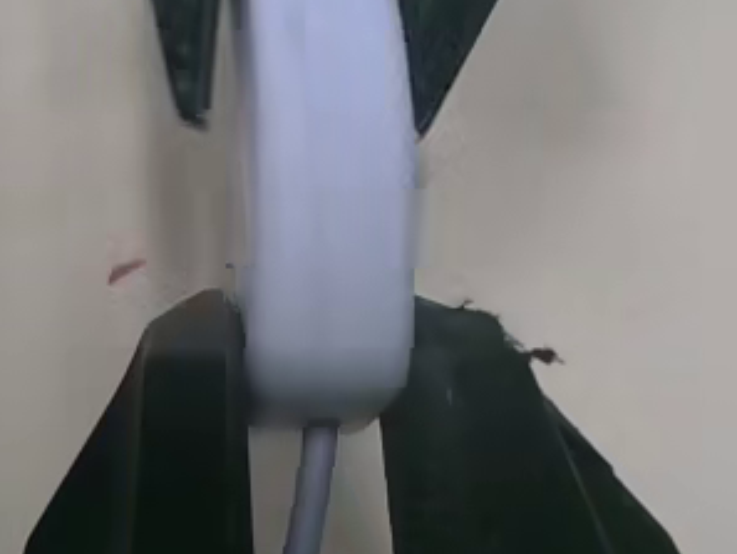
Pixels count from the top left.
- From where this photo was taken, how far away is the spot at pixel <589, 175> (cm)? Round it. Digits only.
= 17
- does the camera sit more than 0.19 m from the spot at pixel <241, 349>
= no
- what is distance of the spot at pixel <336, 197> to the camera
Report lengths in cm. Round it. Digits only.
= 7
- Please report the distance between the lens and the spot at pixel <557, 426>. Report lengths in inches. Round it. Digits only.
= 3
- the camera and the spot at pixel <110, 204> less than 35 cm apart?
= yes
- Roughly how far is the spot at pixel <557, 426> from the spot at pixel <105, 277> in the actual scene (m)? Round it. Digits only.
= 0.11
